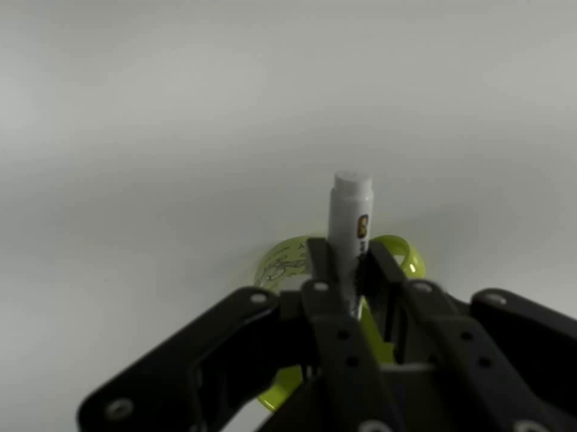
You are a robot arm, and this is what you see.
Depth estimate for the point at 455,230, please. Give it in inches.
12.8 in.
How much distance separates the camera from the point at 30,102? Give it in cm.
29.3 cm.
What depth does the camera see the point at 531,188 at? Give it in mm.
319 mm.
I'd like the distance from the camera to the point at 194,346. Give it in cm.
10.0 cm.
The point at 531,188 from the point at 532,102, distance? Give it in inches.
2.3 in.
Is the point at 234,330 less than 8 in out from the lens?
Yep.
